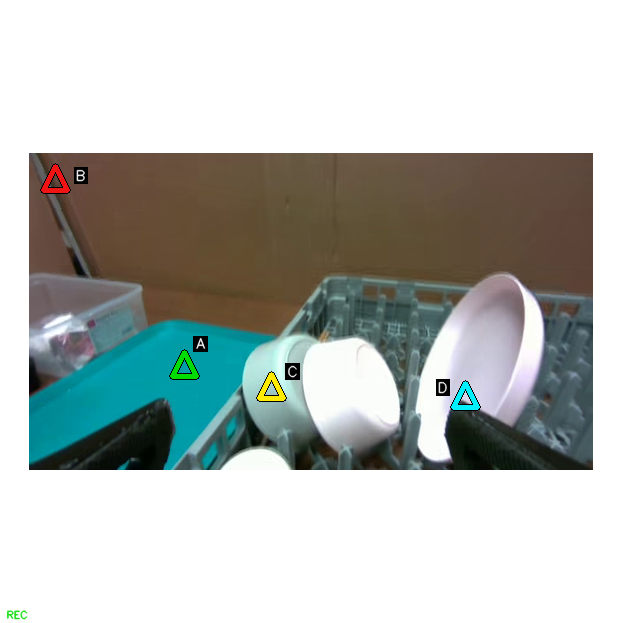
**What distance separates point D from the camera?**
Around 29.8cm.

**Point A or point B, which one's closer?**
Point A is closer.

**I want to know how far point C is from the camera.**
Roughly 26.1cm.

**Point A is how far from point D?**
Roughly 41.4cm in a straight line.

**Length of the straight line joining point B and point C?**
Looks like 98.5cm.

